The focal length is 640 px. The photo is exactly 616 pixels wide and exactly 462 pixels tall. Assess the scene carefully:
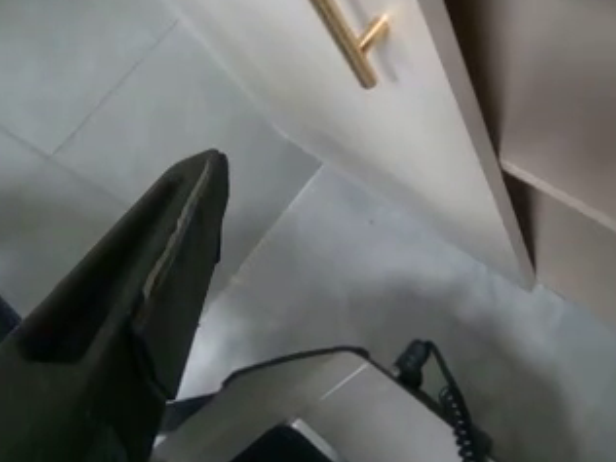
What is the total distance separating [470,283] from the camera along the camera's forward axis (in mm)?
889

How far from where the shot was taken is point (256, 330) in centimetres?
106.1

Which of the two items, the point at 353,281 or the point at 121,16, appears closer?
the point at 121,16

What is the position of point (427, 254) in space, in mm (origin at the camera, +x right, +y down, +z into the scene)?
(180, 35, 937)

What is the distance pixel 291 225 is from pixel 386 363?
0.885 ft

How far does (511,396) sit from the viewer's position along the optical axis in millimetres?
816

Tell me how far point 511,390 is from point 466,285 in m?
0.157

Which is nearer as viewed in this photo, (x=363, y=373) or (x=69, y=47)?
(x=69, y=47)

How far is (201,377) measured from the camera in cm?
108.7

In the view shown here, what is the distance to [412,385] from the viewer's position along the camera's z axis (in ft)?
2.887

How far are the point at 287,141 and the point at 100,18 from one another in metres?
0.327

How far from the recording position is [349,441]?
881mm

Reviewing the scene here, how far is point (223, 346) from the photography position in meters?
1.085

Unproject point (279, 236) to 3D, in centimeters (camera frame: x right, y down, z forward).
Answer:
(-4.0, 0.8, 104.6)

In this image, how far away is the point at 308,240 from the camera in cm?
104.9

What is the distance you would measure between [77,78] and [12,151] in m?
0.095

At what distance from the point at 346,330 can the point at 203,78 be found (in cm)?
42.7

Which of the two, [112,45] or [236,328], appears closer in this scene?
[112,45]

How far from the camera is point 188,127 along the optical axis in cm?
80.2

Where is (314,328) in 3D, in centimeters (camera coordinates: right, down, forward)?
(1.6, 14.9, 100.7)

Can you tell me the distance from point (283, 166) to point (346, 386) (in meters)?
0.327
